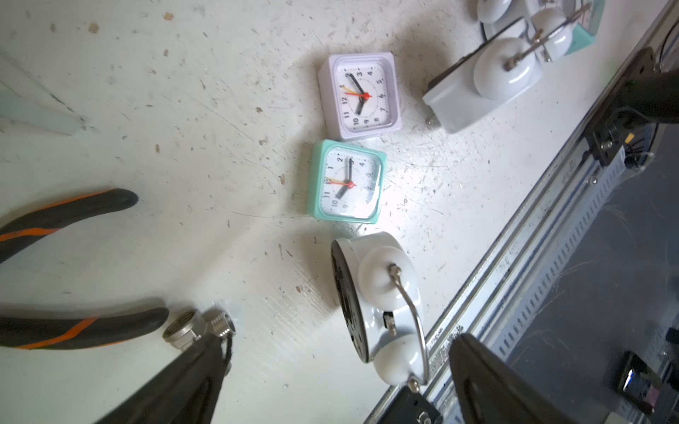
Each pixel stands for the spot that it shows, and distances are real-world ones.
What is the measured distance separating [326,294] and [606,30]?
1.723 feet

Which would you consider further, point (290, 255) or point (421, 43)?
point (421, 43)

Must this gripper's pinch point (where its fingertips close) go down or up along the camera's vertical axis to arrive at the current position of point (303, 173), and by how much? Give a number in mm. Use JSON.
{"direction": "up", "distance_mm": 82}

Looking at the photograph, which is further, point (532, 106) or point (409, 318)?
point (532, 106)

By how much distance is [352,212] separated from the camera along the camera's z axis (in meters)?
0.196

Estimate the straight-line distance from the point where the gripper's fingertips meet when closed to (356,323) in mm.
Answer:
59

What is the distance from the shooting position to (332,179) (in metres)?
0.187

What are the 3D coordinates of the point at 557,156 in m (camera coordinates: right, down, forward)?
(0.304, -0.072, 0.326)

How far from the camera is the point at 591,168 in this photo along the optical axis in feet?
1.140

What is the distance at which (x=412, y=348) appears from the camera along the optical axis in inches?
5.47

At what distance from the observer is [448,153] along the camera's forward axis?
261mm

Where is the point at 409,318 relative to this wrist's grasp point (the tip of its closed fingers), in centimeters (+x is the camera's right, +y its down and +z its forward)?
(4.4, 1.1, 4.9)

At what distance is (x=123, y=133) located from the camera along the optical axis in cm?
16.2

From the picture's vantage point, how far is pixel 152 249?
172mm

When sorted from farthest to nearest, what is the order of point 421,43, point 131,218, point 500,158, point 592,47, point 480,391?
point 592,47
point 500,158
point 421,43
point 131,218
point 480,391

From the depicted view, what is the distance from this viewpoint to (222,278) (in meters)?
0.190

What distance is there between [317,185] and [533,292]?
1.105 ft

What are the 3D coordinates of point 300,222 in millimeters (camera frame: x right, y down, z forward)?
(-34, 9, 209)

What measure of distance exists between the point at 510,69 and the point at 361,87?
0.102 m

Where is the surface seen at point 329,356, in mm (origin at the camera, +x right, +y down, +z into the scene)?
(-9, 131, 228)

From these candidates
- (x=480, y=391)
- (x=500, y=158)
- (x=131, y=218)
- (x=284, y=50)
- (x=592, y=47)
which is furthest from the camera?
(x=592, y=47)

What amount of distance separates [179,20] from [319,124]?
118mm

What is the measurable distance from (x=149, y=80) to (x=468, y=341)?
9.22 inches

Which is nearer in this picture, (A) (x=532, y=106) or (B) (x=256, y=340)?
(B) (x=256, y=340)

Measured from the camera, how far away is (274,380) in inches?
8.32

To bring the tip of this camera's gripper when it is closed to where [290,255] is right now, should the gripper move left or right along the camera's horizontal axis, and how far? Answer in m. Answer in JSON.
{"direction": "left", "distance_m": 0.042}

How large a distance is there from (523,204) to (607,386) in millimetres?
383
